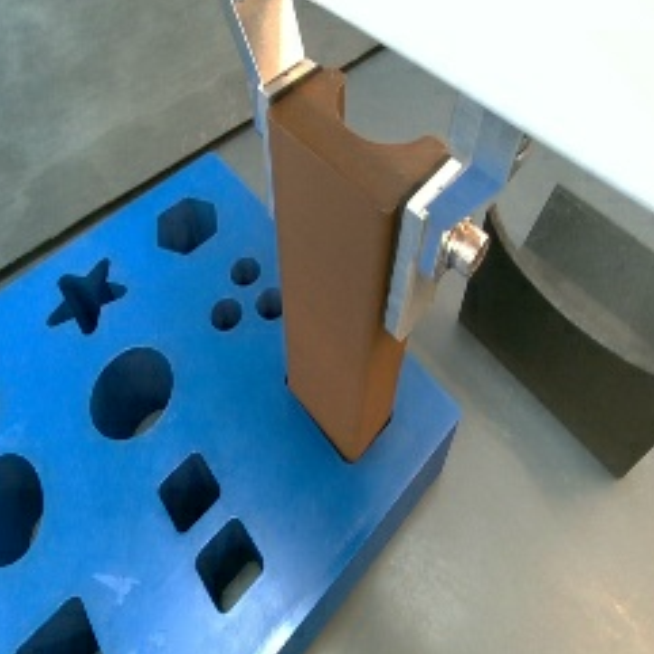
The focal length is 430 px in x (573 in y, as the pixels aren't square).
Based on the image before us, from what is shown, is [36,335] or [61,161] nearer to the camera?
[36,335]

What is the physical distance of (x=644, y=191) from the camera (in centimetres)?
6.6

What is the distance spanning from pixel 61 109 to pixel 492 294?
1.129 ft

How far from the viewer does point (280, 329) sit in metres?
0.234

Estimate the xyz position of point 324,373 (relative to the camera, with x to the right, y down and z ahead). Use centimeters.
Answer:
(-0.1, 1.4, 17.3)

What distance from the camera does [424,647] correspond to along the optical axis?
205 mm

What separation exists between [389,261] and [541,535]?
0.174 meters

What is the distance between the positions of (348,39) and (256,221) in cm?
28.4

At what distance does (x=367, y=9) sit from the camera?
0.087 meters

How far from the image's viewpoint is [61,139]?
338mm

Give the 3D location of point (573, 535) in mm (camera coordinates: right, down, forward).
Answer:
(133, 84, 228)

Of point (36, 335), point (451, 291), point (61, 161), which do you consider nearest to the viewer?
point (36, 335)

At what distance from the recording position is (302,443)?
202 mm

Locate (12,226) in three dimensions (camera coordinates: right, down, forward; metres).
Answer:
(-0.244, -0.058, 0.322)

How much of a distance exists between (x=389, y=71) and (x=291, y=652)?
0.430 metres

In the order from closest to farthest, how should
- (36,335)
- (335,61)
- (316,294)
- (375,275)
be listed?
(375,275)
(316,294)
(36,335)
(335,61)

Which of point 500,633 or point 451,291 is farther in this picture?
point 451,291

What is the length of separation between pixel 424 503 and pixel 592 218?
0.631 feet

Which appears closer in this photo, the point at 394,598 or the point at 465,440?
the point at 394,598

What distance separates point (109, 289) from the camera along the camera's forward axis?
0.901ft

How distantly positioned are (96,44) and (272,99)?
30.4 cm

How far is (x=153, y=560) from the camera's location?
0.178m

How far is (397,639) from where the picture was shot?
0.207 meters
